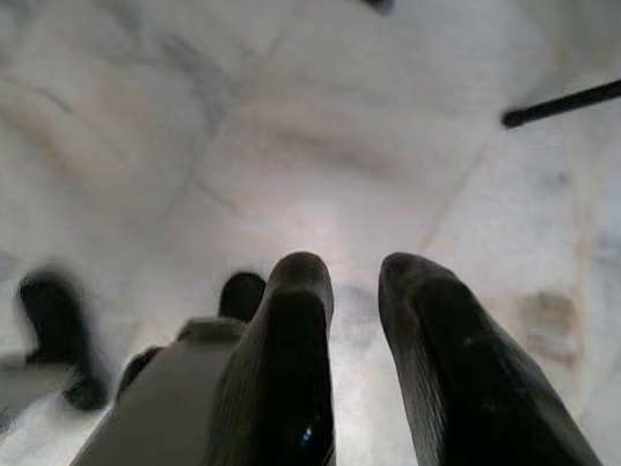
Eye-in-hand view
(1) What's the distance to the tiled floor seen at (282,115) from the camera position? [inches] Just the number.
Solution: 25.9
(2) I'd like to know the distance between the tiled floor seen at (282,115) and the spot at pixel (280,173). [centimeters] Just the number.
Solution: 8.1
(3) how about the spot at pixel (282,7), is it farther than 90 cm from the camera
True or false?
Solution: false
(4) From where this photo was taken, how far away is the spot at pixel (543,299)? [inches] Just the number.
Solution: 27.3
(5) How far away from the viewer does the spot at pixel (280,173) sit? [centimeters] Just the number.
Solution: 65.5
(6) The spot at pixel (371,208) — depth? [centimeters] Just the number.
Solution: 66.5
